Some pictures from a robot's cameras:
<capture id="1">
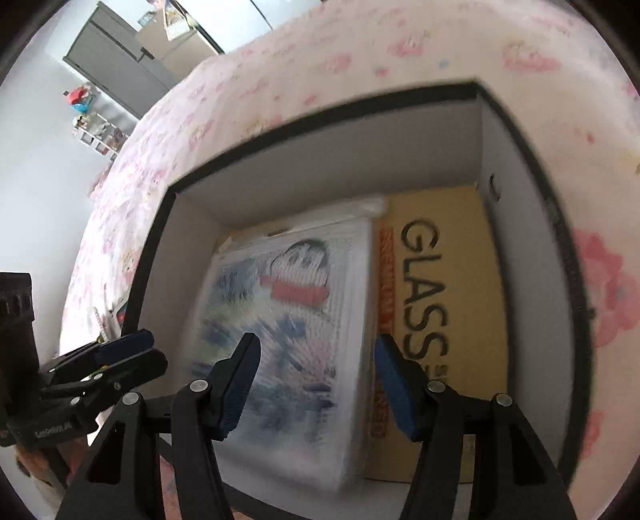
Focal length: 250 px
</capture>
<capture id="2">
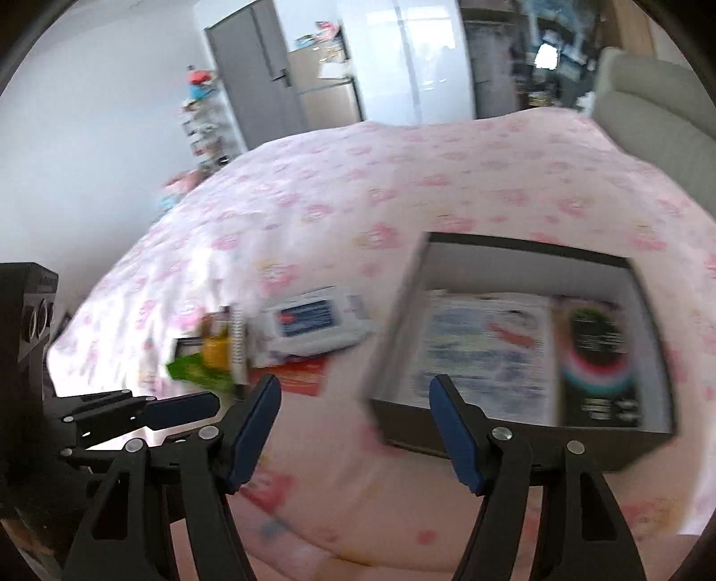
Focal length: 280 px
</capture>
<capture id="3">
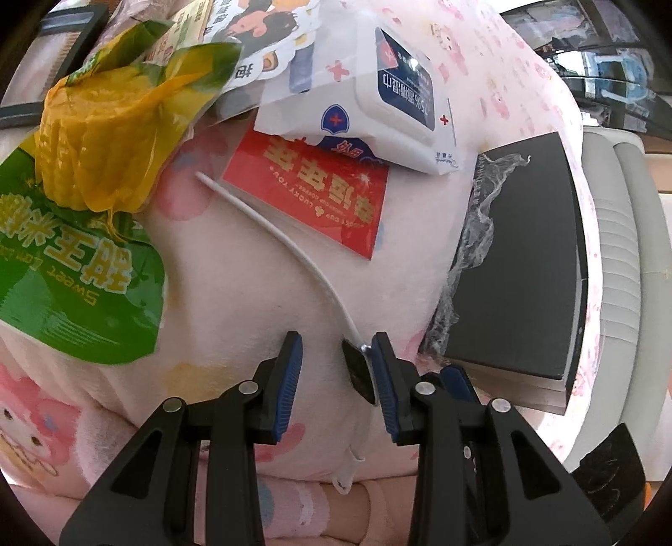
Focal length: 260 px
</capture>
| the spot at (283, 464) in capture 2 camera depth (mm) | 267 |
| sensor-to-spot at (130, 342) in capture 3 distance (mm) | 69 |
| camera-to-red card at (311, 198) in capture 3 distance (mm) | 106 |
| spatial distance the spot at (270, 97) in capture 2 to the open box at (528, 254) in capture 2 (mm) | 2638 |
